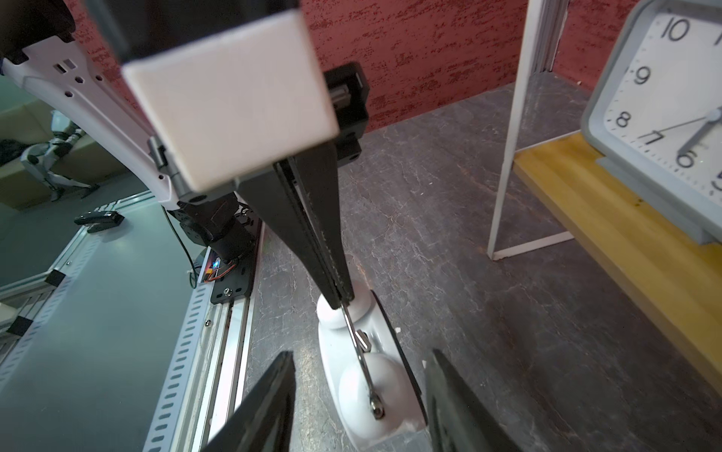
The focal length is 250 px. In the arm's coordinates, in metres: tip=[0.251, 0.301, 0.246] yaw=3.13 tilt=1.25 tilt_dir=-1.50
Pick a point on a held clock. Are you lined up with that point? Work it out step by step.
Held clock: at (347, 364)
Where the gripper would land if lowered vertically: (376, 392)
Offset right in the image ≈ -0.017 m
Offset up in the image ≈ 0.016 m
Image right, in the arm's axes = (cos(yaw), sin(yaw)) = (cos(3.13), sin(3.13)) = (-1.000, 0.012)
Image up, in the arm's axes = (-sin(yaw), cos(yaw)) = (-0.012, -1.000)
Move = offset right * image right + offset up * image up = -0.017 * (-1.000, 0.012) + 0.016 * (-0.012, -1.000) = (0.017, -0.016) m
Target = tip + move = (0.251, 0.301) + (0.017, -0.016) = (0.268, 0.285) m
Length of the move = sqrt(0.017^2 + (-0.016)^2) = 0.023 m
Lined up (within 0.02 m)? 0.023 >= 0.02, so no
